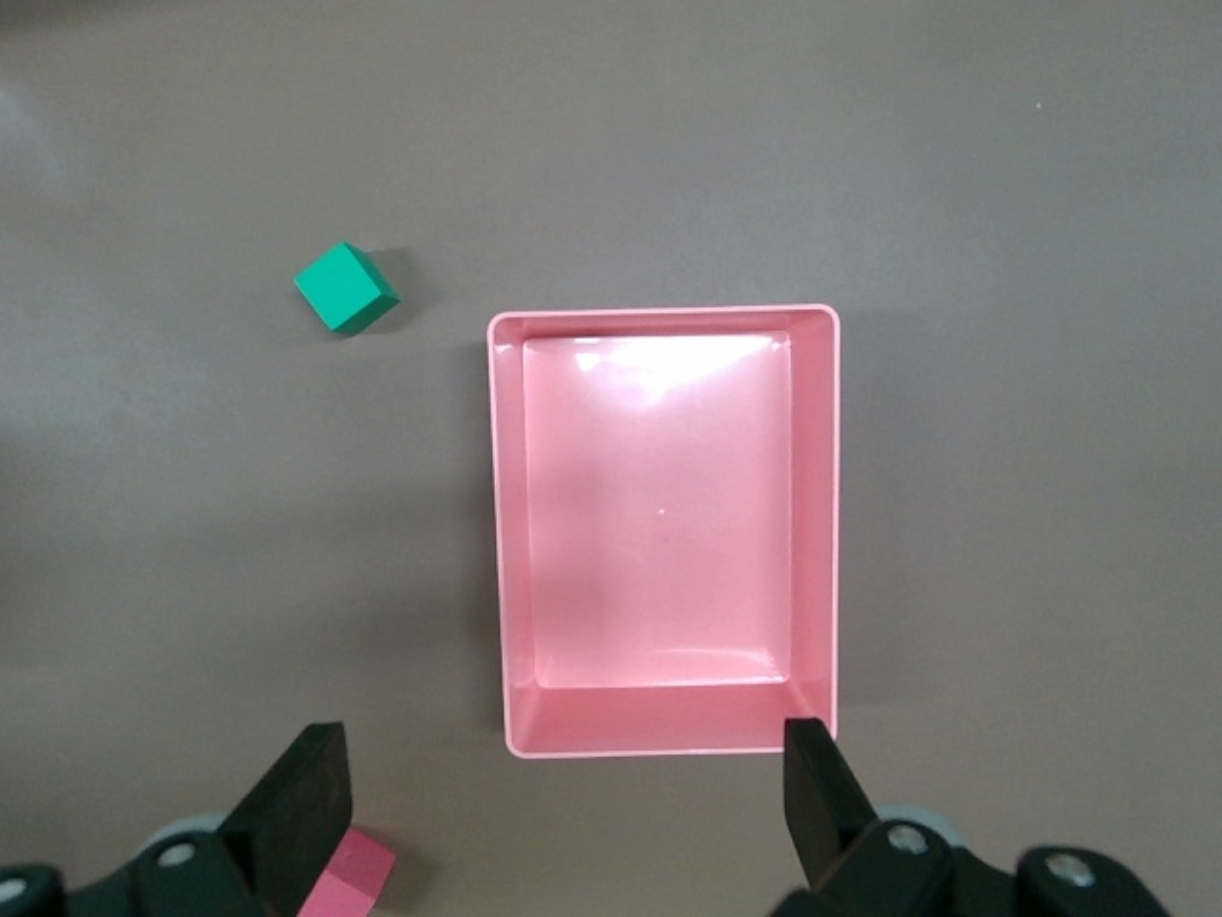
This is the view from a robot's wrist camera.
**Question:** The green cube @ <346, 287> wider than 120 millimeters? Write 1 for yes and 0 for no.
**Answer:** 0

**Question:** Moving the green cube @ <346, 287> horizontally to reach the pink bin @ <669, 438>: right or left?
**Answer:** right

